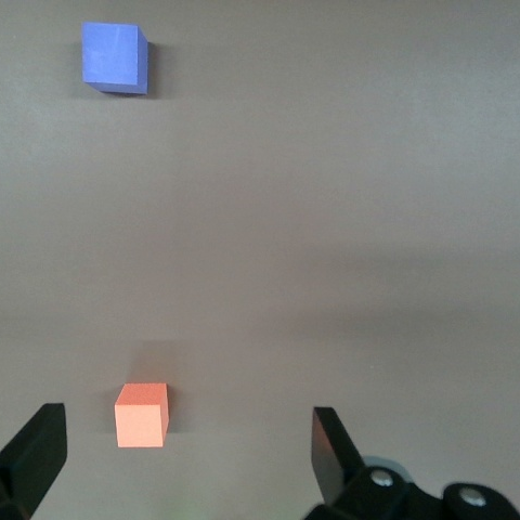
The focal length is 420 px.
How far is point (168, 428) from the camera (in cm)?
61.5
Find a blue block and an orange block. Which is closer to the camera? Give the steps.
Blue block: at (115, 48), depth ≈ 44.7 cm
Orange block: at (142, 414), depth ≈ 54.1 cm
Comparison: 44.7 < 54.1
Answer: blue block
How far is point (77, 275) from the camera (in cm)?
56.4
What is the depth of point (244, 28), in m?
0.495
